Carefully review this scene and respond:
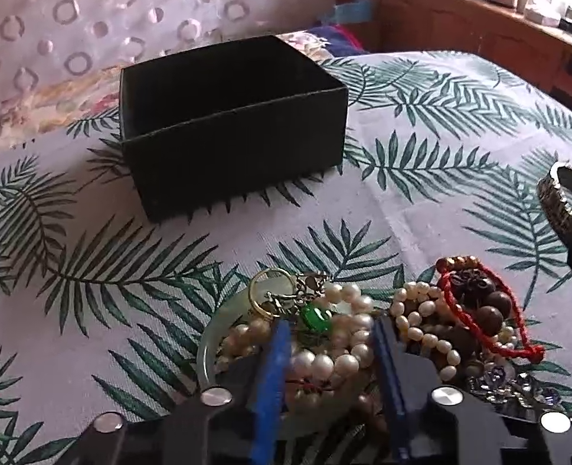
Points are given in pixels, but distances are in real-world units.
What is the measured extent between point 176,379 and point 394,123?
0.239 metres

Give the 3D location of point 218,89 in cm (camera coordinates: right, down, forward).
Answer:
(-5.7, -11.5, 27.7)

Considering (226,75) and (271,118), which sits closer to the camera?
(271,118)

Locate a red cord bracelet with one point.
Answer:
(486, 308)

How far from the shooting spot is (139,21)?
5.320 ft

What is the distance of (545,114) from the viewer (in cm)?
29.9

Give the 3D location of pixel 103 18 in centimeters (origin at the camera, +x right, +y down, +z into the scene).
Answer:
(-101.0, -112.1, 151.4)

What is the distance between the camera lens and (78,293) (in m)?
0.173

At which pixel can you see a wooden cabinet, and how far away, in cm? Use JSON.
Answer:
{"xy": [480, 31], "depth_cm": 116.2}

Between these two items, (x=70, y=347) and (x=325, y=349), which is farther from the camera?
(x=70, y=347)

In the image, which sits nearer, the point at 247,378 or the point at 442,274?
the point at 247,378

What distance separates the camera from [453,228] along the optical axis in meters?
0.193

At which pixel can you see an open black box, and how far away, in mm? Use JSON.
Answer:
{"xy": [232, 119], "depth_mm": 177}

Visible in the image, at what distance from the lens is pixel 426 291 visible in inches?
5.64

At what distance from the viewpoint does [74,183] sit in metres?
0.240

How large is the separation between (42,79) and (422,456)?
2.235 meters

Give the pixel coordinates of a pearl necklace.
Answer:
(333, 358)

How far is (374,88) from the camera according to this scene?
1.051 feet

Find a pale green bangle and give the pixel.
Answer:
(215, 338)

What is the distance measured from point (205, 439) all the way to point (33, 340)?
14.8 centimetres

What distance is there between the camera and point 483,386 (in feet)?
0.390

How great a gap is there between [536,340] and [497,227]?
0.252ft
